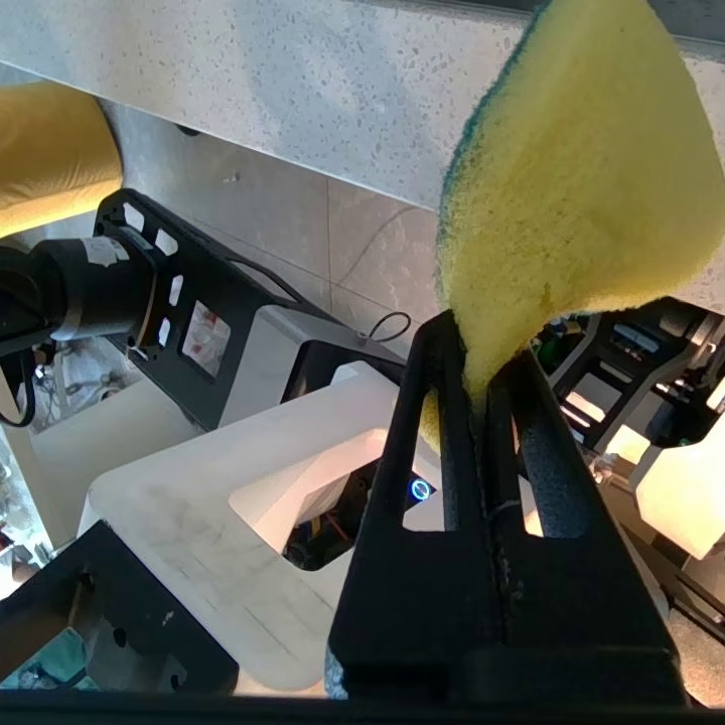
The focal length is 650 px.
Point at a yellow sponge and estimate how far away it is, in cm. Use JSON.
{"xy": [17, 142], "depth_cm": 189.5}
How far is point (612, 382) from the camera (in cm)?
100.4
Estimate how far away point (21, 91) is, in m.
1.96
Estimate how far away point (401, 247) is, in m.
1.55
